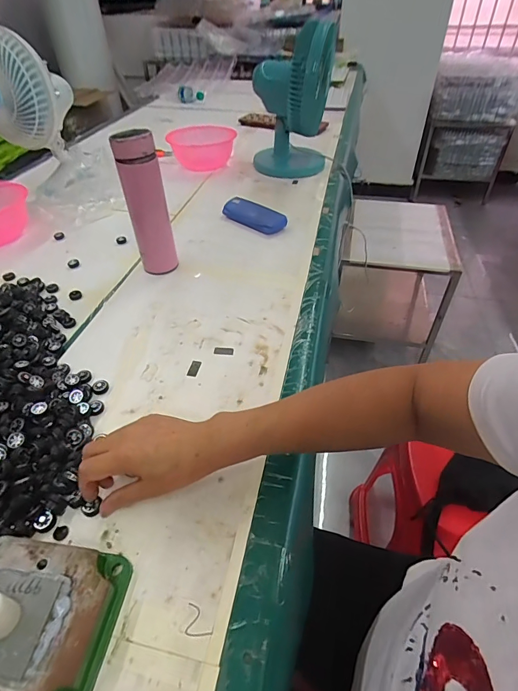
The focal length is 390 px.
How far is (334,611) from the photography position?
524 mm

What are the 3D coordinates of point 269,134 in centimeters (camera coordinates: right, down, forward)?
(3.7, -69.9, 128.0)

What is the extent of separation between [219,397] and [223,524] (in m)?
0.159

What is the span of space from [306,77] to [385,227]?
0.686 m

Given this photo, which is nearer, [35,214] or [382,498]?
[35,214]

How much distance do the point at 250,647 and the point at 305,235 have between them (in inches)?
26.44

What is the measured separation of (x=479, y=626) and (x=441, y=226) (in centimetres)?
146.4

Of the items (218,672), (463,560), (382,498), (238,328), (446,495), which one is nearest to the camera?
(463,560)

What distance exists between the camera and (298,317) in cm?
60.5

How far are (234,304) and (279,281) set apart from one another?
101 millimetres

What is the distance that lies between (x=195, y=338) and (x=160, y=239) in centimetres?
21.0

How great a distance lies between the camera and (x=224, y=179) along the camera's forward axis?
103.7 centimetres

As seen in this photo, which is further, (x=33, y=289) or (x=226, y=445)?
(x=33, y=289)

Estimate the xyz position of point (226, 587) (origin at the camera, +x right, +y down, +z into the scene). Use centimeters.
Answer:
(-2.9, 21.3, 33.9)

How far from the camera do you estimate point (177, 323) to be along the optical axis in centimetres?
59.4

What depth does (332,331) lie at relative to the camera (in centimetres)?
147.4

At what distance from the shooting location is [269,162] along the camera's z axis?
1.033 metres

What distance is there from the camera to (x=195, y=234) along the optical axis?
790 mm

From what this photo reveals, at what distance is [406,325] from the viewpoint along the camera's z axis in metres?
1.641

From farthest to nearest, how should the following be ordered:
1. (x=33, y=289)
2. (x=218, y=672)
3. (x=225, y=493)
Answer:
(x=33, y=289) → (x=225, y=493) → (x=218, y=672)

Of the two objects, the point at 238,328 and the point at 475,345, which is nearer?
the point at 238,328

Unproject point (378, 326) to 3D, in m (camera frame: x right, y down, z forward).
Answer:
(0.488, -0.075, 1.568)

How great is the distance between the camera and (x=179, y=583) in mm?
342
